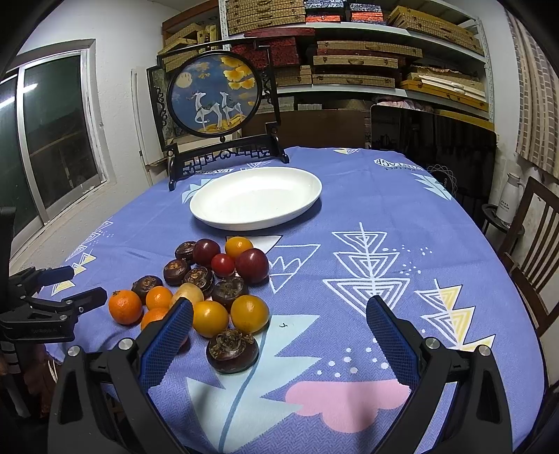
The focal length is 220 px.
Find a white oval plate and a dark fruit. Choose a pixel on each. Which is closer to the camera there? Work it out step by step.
White oval plate: at (253, 199), depth ≈ 43.4 cm
Dark fruit: at (251, 265), depth ≈ 23.6 cm
Comparison: 23.6 < 43.4
Answer: dark fruit
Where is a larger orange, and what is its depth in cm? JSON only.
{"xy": [210, 320], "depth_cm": 17.8}
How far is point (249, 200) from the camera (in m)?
0.43
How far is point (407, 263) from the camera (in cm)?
24.5
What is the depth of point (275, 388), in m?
0.14
